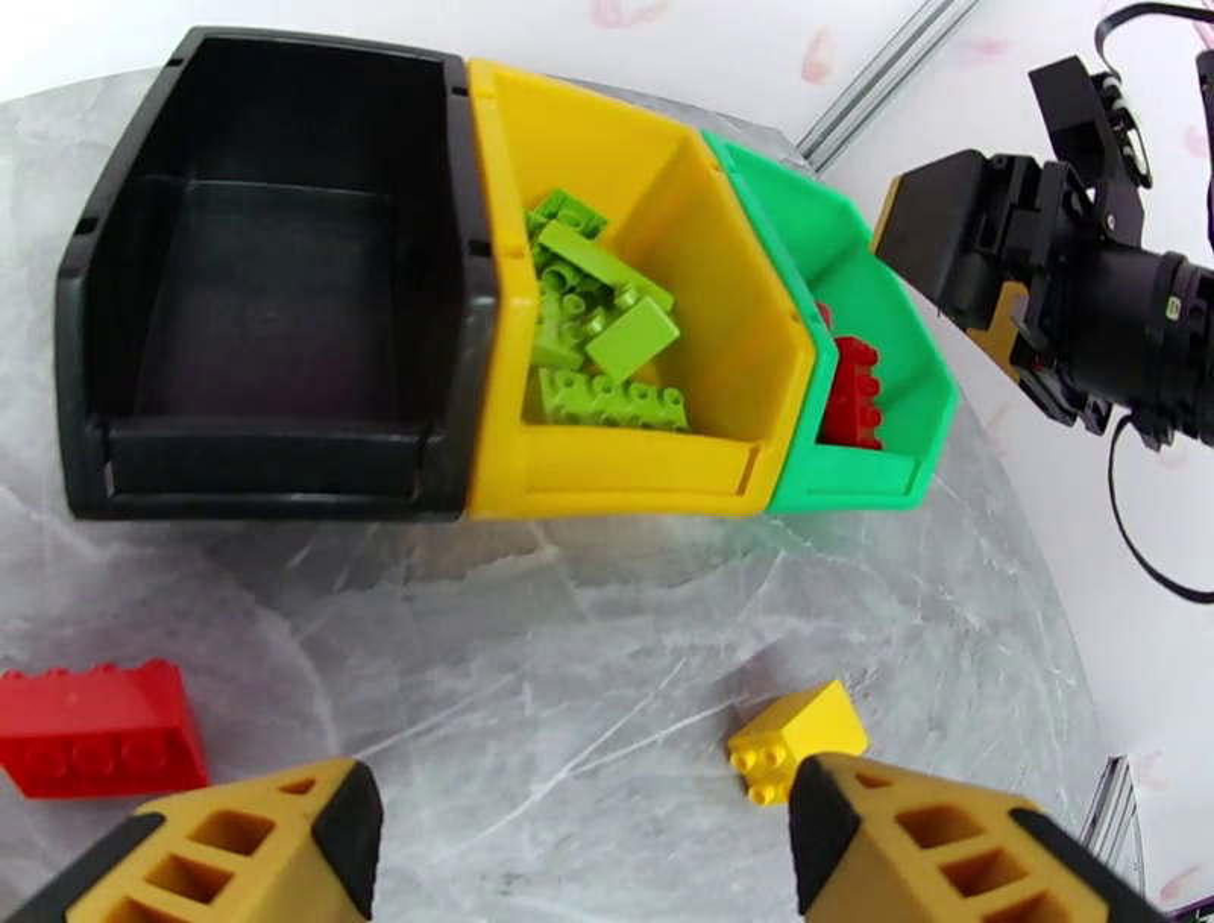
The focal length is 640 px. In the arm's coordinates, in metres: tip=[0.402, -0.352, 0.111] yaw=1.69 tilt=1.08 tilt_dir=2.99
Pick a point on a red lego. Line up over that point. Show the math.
Red lego: at (100, 727)
Going straight down, the gripper lands at: (440, 796)
Error right in the image ≈ -0.096 m
Error up in the image ≈ -0.002 m
Image right, in the arm's axes = (cos(yaw), sin(yaw)) = (cos(1.69), sin(1.69)) = (-0.119, 0.993)
Image up, in the arm's axes = (-sin(yaw), cos(yaw)) = (-0.993, -0.119)
Move = error right · image right + error up · image up = -0.096 · (-0.119, 0.993) + (-0.002) · (-0.993, -0.119) = (0.013, -0.095) m
Goal = tip + move = (0.402, -0.352) + (0.013, -0.095) = (0.415, -0.447) m
Distance to move = √(0.013² + (-0.095)²) = 0.096 m
Lined up before moving (within 0.02 m)? 0.096 ≥ 0.02, so no
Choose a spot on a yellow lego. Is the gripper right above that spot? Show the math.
Yellow lego: at (792, 738)
Going straight down, the gripper lands at: (440, 796)
Error right in the image ≈ 0.112 m
Error up in the image ≈ 0.019 m
Image right, in the arm's axes = (cos(yaw), sin(yaw)) = (cos(1.69), sin(1.69)) = (-0.119, 0.993)
Image up, in the arm's axes = (-sin(yaw), cos(yaw)) = (-0.993, -0.119)
Move = error right · image right + error up · image up = 0.112 · (-0.119, 0.993) + 0.019 · (-0.993, -0.119) = (-0.032, 0.109) m
Goal = tip + move = (0.402, -0.352) + (-0.032, 0.109) = (0.370, -0.243) m
Distance to move = √((-0.032)² + 0.109²) = 0.114 m
Lined up (within 0.02 m)? 0.114 ≥ 0.02, so no
